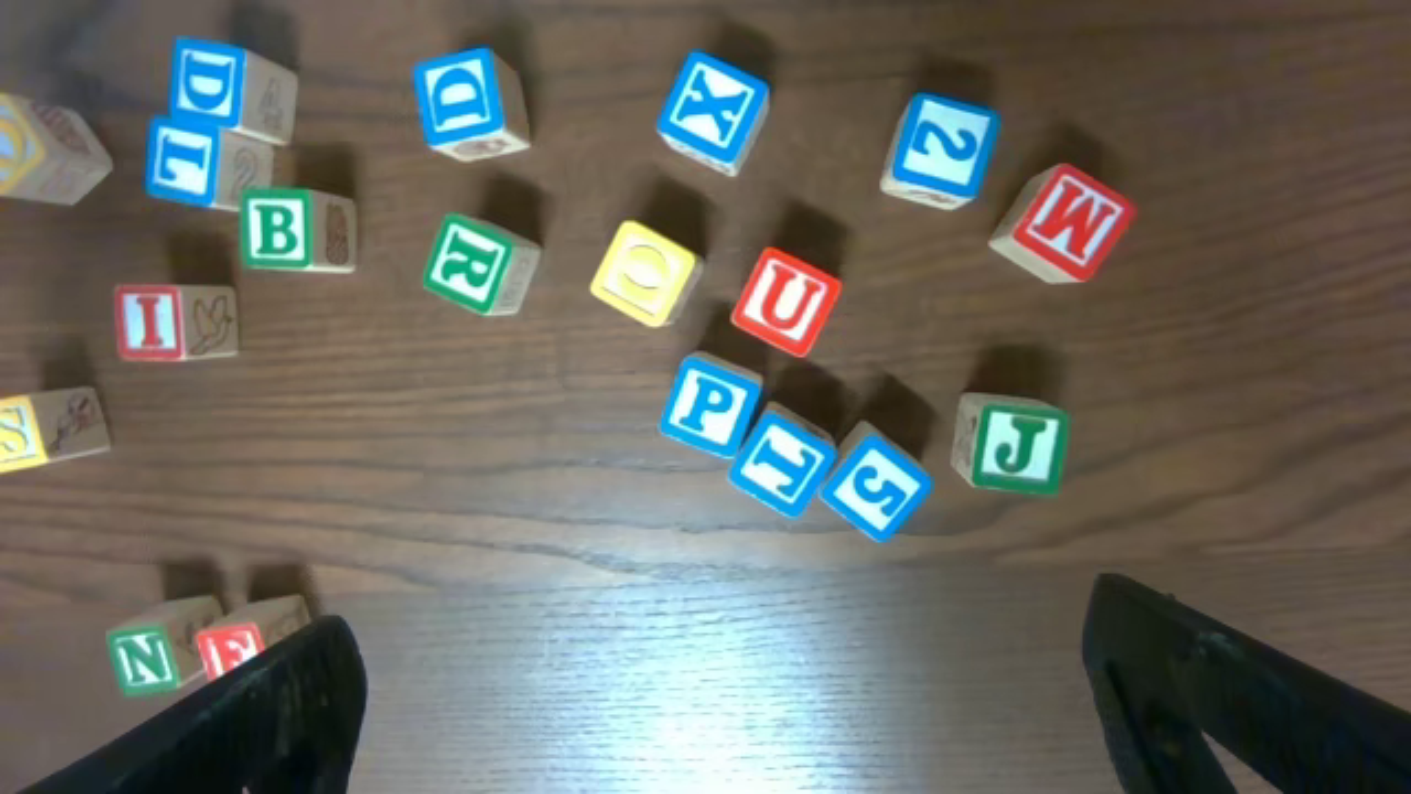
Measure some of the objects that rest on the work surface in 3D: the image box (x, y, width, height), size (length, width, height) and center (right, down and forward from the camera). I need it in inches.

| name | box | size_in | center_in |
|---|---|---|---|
| blue letter block | [412, 49, 117, 112] | [1.4, 1.4, 1.2] | [-3.4, -4.3, 10.7] |
| green letter block | [423, 214, 117, 101] | [1.3, 1.2, 1.2] | [-3.3, -2.0, 11.0] |
| blue letter block | [170, 37, 128, 109] | [1.3, 1.2, 1.2] | [-7.3, -4.7, 11.1] |
| red letter block | [115, 285, 123, 77] | [1.2, 1.2, 1.2] | [-8.7, -1.2, 11.7] |

